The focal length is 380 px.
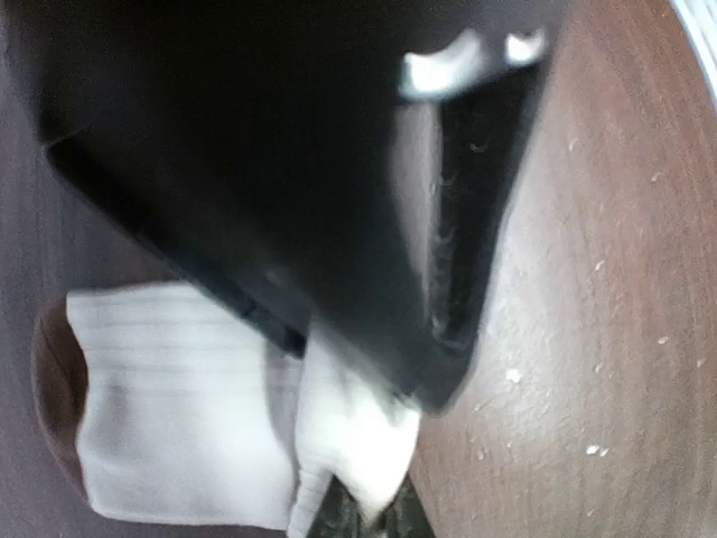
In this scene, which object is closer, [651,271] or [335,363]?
[335,363]

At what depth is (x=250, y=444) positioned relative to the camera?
0.329ft

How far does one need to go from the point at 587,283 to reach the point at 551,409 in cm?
4.4

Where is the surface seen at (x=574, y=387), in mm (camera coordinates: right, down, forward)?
(71, 37, 113)

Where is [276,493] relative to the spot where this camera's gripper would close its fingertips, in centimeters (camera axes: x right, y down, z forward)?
(-2.9, 1.3, 0.8)

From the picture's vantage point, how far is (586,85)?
0.359ft

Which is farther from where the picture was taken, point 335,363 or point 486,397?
point 486,397

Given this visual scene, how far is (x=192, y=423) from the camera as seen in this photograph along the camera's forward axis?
0.322 ft

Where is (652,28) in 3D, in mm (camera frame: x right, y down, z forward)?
(132, -117, 113)

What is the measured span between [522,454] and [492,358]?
3.9 centimetres

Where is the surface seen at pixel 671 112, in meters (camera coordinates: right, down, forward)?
(0.130, -0.072, 0.115)

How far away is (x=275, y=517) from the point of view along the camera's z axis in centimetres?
10.1

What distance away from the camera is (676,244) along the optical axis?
0.12 metres

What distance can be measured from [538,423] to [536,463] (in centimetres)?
1.6

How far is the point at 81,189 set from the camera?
0.303 ft

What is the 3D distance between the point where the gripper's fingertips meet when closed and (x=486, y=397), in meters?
0.04

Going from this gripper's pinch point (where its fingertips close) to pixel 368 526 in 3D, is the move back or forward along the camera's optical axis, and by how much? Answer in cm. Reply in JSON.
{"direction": "back", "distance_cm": 2.2}

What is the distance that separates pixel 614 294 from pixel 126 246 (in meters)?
0.16

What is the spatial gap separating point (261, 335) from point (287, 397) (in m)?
0.02

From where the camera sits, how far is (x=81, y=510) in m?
0.10

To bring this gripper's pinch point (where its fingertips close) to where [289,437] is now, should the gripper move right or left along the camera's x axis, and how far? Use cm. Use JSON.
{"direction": "left", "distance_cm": 2.4}

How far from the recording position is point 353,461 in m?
0.08

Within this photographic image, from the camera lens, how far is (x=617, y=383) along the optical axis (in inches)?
4.54

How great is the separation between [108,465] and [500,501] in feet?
0.44
